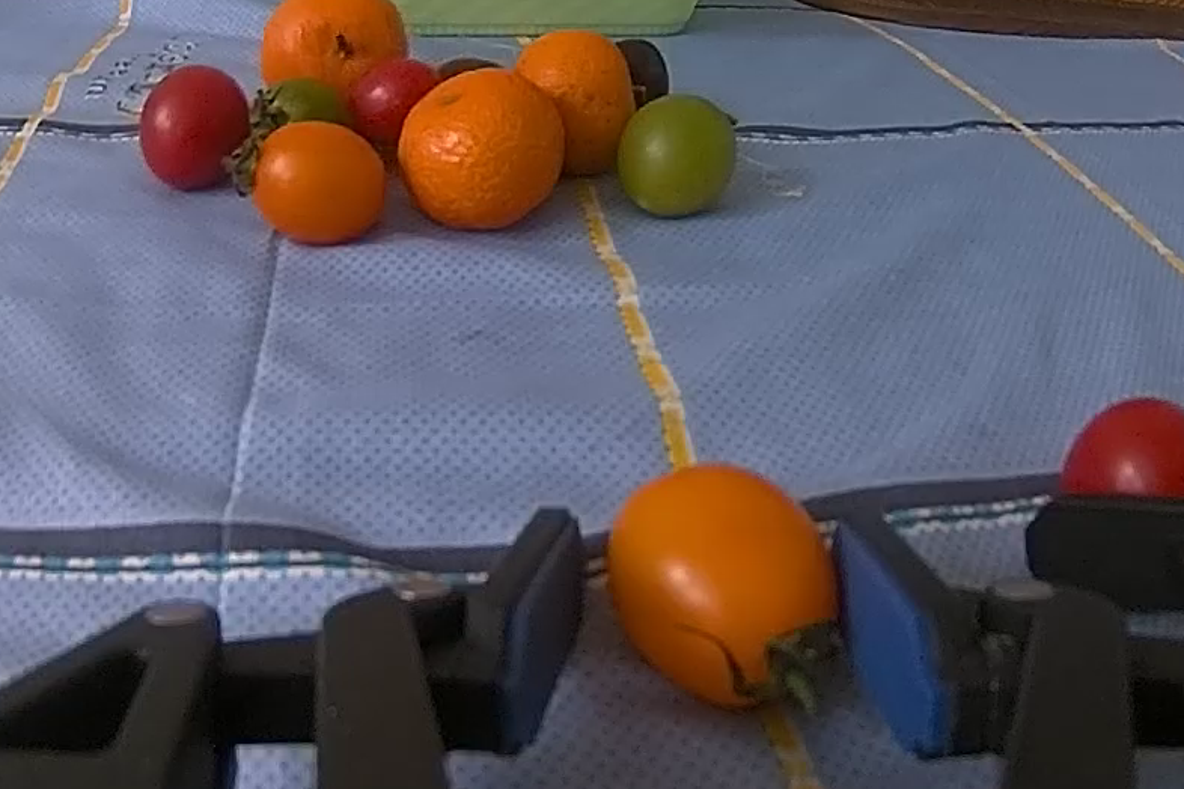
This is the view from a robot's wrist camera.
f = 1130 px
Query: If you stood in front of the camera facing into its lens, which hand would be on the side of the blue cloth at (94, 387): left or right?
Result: right
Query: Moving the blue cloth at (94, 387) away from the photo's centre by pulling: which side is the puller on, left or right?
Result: left
